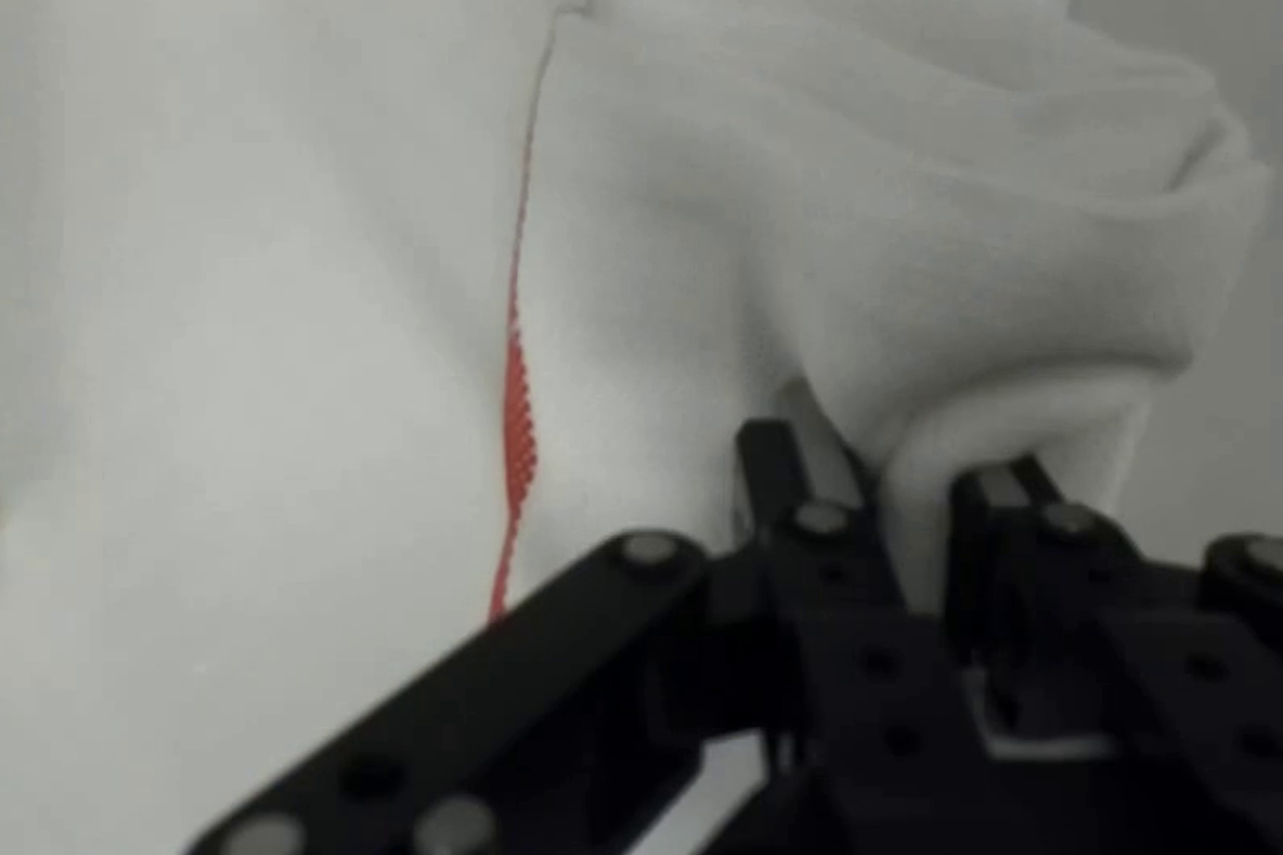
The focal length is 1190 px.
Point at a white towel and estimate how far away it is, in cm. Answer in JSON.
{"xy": [888, 193], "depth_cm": 14.9}
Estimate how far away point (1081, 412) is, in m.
0.147
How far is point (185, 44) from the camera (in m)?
0.208
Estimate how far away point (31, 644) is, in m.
0.251
